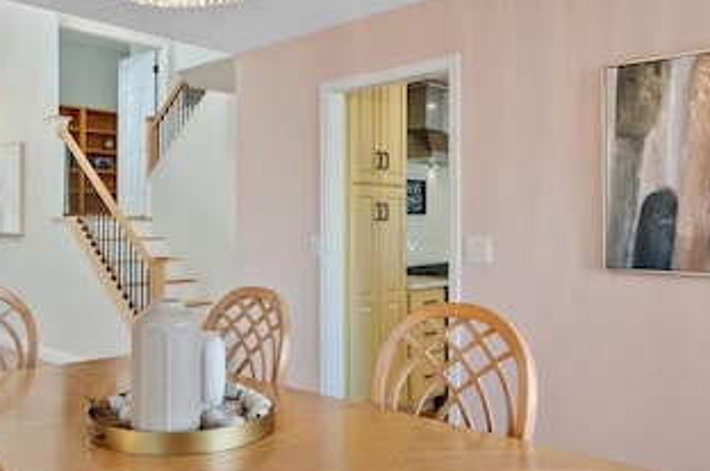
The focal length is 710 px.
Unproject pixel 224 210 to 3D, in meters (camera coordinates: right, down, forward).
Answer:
(-1.12, -0.21, 5.87)

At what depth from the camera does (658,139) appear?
104 inches

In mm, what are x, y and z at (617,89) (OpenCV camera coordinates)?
(978, -549, 2737)

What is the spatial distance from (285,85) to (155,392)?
116 inches

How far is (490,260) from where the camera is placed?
3157mm

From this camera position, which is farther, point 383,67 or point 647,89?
point 383,67

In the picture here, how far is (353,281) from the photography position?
4.12m

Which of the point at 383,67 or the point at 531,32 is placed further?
the point at 383,67

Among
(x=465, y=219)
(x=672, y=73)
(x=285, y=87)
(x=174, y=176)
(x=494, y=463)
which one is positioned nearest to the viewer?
(x=494, y=463)

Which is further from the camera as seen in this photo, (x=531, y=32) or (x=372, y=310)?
(x=372, y=310)

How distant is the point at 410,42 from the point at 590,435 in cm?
194

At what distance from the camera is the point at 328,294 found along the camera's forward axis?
153 inches

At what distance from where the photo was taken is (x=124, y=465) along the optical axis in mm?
1320

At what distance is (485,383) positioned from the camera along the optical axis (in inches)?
124

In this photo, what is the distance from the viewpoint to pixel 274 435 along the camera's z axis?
5.05ft

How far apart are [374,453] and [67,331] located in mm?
5409

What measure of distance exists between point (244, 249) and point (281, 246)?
1.10ft

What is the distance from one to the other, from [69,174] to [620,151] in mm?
5642

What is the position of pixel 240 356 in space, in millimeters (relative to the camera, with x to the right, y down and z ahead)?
(-470, 485, 2818)

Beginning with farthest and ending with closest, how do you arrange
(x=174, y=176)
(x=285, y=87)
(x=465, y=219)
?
(x=174, y=176) → (x=285, y=87) → (x=465, y=219)

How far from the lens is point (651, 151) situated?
104 inches

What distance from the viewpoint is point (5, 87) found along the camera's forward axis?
6.83m

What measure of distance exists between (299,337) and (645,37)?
7.60 feet
